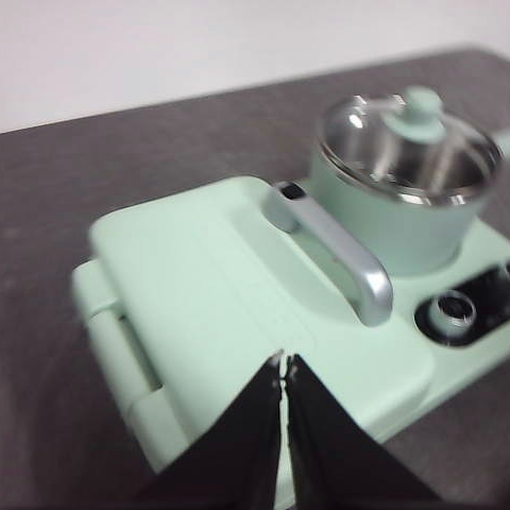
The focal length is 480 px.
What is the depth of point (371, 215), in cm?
37.9
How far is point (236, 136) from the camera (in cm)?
66.6
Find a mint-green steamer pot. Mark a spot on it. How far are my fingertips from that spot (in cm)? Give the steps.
Where the fingertips would meet: at (288, 371), depth ≈ 12.3 cm
Mint-green steamer pot: at (395, 190), depth ≈ 36.2 cm
Forward = object depth − fingertip depth = 36.2 − 12.3 = 23.9 cm
Right of the fingertips ≈ 8.2 cm
Down from the fingertips ≈ -7.8 cm
Straight-line distance = √(forward² + right² + down²) = √(23.9² + 8.2² + (-7.8)²) = 26.4 cm
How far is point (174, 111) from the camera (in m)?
0.701
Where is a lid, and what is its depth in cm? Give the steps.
Pixel: (397, 146)
Edge pixels: (326, 113), (496, 172)
Size in pixels = √((496 − 326)² + (172 − 113)²) = 180 px
True size ≈ 15.6 cm
Depth = focal length × true size ÷ size in pixels = 480 × 15.6 ÷ 180 = 41.6 cm
